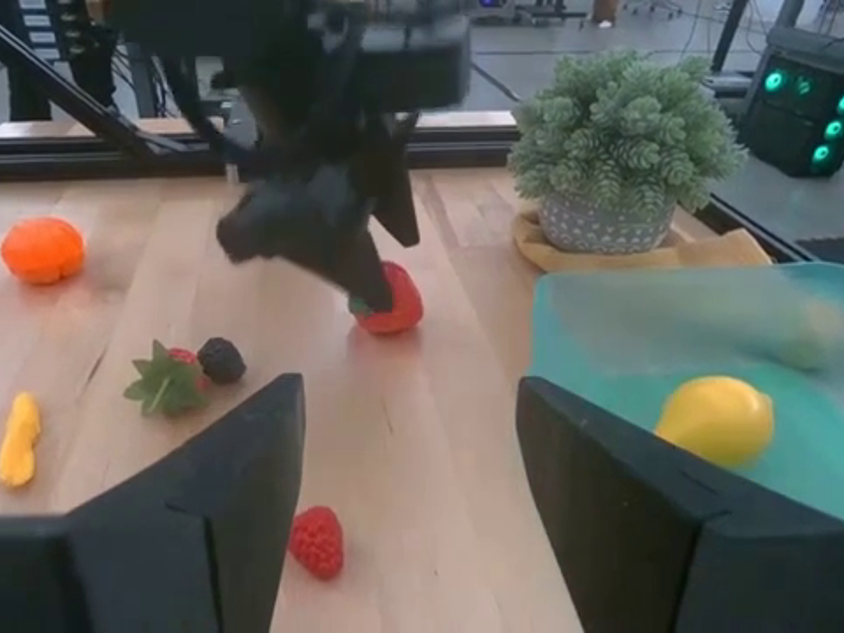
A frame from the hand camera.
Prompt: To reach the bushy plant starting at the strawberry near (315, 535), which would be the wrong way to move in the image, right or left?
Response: left

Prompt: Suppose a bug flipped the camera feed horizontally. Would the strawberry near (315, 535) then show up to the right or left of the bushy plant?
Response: right

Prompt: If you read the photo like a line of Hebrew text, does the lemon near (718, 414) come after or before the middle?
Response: before

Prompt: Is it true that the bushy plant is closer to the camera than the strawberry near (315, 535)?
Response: no

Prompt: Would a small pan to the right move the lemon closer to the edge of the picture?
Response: no

